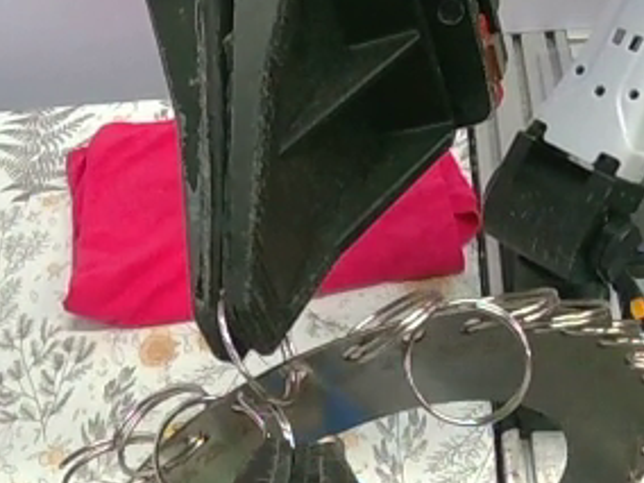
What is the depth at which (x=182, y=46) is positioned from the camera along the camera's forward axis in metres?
0.164

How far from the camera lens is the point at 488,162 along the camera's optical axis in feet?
2.393

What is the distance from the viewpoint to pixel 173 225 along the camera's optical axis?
0.698 meters

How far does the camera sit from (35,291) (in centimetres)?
69.4

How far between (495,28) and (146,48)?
2.298 ft

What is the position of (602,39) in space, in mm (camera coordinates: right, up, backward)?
(156, 111, -509)

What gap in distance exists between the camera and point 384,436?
0.572 meters

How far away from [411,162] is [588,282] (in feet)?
1.249

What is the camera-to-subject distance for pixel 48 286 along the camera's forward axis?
69.4 cm

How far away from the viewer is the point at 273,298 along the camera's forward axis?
152mm

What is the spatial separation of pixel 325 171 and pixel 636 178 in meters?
0.377

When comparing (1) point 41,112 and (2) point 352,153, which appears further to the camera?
(1) point 41,112

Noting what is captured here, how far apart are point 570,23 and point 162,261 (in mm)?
443

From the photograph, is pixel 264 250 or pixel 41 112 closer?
pixel 264 250

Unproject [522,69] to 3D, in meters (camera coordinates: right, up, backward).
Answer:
(0.178, 0.151, -0.809)

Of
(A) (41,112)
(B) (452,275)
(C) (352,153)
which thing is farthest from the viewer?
(A) (41,112)

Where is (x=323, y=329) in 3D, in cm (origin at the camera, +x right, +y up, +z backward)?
(0.1, -6.4, -63.6)

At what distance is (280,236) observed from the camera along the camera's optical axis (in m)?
0.156

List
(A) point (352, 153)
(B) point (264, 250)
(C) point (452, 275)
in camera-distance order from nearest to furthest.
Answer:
(B) point (264, 250), (A) point (352, 153), (C) point (452, 275)

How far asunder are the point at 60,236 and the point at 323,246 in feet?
1.968

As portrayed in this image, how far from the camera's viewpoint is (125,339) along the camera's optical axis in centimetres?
65.1

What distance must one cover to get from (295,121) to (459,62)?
0.047 m
